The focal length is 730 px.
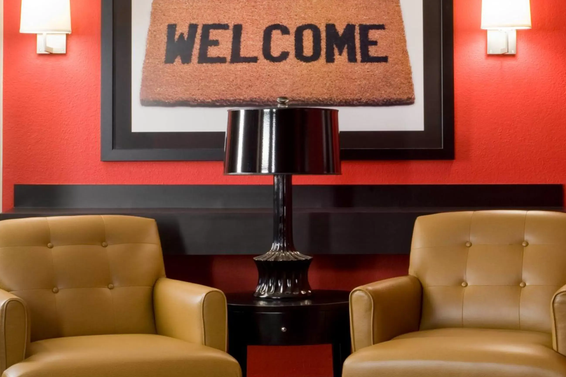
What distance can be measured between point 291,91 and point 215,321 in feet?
4.05

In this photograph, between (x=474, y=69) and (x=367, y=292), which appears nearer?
(x=367, y=292)

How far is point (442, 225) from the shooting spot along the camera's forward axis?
2908 millimetres

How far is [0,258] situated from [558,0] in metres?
2.59

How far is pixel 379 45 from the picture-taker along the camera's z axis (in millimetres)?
3268

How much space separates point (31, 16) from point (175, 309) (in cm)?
145

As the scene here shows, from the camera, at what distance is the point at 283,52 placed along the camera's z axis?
326 cm

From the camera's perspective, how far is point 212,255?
3316 millimetres

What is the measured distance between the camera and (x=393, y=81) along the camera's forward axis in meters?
3.27

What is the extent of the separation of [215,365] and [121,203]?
4.06 ft

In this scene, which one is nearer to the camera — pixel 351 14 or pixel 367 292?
pixel 367 292

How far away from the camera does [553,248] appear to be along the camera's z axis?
2.75 m

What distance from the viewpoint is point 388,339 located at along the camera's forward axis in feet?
8.28

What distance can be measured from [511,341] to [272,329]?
0.81 m

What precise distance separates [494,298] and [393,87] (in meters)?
1.06

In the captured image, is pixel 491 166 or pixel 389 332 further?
pixel 491 166

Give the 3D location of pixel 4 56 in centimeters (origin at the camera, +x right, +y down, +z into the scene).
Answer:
(-125, -59, 329)

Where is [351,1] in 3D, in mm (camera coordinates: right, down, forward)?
(305, -837, 3271)

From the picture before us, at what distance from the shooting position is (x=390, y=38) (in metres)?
3.27

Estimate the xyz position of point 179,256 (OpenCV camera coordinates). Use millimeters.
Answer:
(-472, 312, 3321)

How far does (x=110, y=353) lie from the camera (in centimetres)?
226
